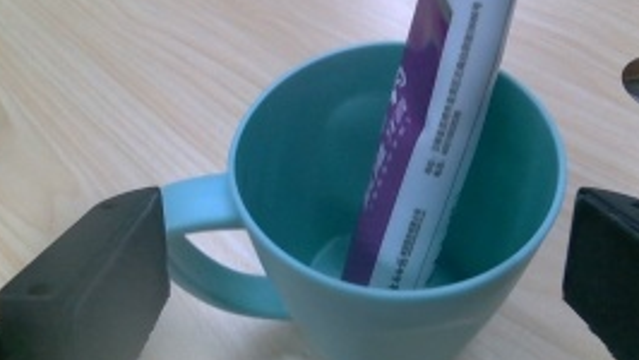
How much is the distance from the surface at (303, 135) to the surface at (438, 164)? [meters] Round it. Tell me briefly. As the crow flies, the surface at (303, 135) to the surface at (438, 164) is 0.05 meters.
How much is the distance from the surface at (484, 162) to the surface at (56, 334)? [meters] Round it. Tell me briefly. As the crow flies, the surface at (484, 162) to the surface at (56, 334) is 0.14 meters.
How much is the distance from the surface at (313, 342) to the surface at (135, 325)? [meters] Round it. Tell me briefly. As the crow flies, the surface at (313, 342) to the surface at (135, 325) is 0.11 meters.
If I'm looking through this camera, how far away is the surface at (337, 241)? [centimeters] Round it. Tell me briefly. Relative to the camera, the surface at (337, 241) sits at a depth of 23 centimeters.
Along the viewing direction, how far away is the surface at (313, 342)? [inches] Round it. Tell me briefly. Relative to the camera, the surface at (313, 342) sits at a depth of 7 inches.
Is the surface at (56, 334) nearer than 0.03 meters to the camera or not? No.
